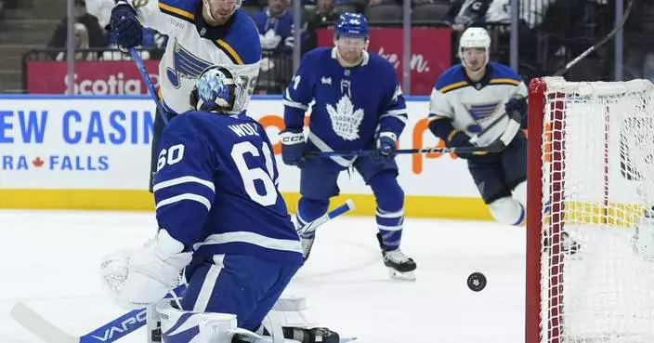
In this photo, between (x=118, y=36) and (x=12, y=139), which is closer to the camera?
(x=118, y=36)

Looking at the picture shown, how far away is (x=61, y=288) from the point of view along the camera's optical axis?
8.99 metres

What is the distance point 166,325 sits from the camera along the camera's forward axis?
17.6 feet

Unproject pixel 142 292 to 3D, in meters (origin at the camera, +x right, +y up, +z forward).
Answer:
(-0.41, -0.27, 5.17)

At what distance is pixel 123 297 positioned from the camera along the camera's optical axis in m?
5.25

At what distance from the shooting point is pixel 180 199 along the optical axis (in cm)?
511

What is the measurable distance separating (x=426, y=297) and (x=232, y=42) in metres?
1.51

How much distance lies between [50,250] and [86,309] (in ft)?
9.05

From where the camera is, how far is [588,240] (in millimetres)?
6484

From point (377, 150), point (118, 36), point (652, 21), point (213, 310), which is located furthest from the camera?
point (652, 21)

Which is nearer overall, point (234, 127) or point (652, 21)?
point (234, 127)

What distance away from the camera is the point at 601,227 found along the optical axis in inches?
256

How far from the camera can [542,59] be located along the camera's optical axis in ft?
43.8

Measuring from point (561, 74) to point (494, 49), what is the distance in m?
0.98

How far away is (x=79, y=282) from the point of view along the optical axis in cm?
930

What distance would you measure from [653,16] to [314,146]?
12.4 feet

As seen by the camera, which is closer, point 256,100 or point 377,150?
point 377,150

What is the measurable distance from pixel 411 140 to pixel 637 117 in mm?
6995

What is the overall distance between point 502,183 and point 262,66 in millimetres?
3608

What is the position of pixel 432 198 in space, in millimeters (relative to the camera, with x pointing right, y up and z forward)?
(612, -156, 13469)

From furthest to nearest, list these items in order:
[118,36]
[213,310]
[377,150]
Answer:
[377,150], [118,36], [213,310]

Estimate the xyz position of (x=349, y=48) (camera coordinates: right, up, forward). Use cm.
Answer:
(9, 49, 927)

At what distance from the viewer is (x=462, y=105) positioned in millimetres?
10687
